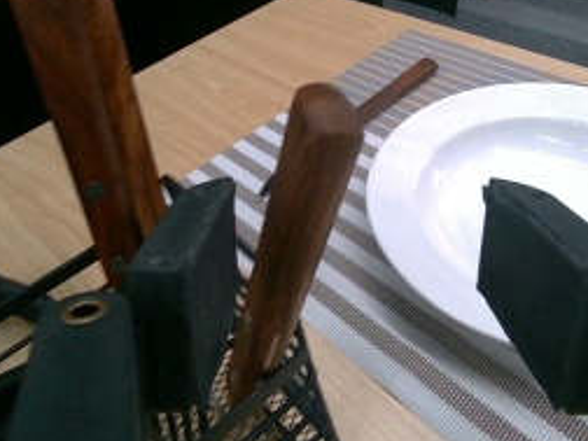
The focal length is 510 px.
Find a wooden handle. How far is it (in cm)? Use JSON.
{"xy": [323, 138], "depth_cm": 8.4}
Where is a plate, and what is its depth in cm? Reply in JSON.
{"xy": [579, 141], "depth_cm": 33.5}
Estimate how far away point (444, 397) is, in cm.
24.6
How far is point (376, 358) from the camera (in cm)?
26.6
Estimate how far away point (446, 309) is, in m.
0.24
